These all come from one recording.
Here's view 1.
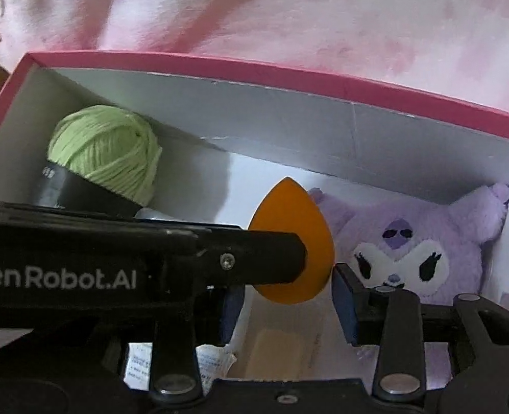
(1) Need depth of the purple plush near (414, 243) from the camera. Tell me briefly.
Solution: Somewhere near 6.4 inches.
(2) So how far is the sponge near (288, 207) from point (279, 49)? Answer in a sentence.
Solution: I get 3.1 inches.
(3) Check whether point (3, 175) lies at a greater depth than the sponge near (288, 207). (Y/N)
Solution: Y.
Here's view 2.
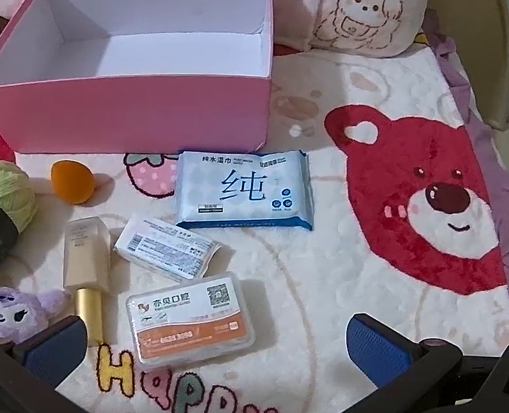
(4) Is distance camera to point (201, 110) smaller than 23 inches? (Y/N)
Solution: Y.
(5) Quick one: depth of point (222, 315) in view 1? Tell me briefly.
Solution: Depth: 4.1 inches.
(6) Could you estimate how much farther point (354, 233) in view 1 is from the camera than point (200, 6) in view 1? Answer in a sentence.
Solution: Depth difference is 1.1 inches.
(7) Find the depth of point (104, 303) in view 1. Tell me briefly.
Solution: 2.7 inches, roughly.
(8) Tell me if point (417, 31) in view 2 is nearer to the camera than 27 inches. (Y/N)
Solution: Y.
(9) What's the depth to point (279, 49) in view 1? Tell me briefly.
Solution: Approximately 6.7 inches.
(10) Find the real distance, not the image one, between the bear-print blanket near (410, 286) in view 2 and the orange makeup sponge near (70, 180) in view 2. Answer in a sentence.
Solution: It's about 12.9 inches.
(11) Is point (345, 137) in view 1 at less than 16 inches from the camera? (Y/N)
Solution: Y.
